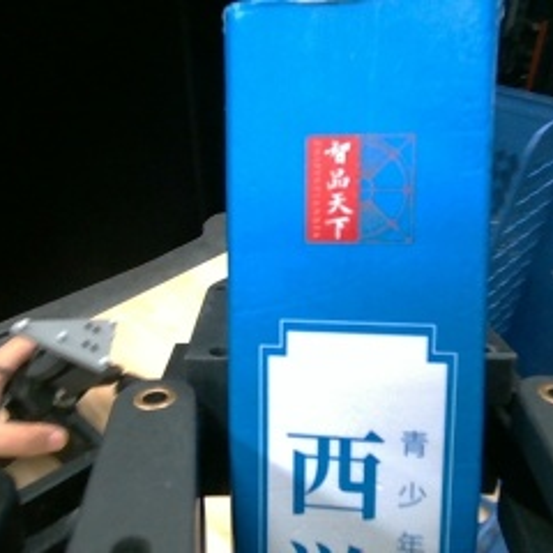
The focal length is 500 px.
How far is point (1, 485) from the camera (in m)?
0.060
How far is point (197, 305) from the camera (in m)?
0.604
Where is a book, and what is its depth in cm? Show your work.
Location: (360, 289)
Opposite edges: (229, 276), (485, 276)
Size in pixels = 485 - 229 = 256 px
True size ≈ 3.4 cm
Distance = focal length × true size / size in pixels = 500 × 3.4 / 256 = 6.6 cm
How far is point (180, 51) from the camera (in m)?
1.429
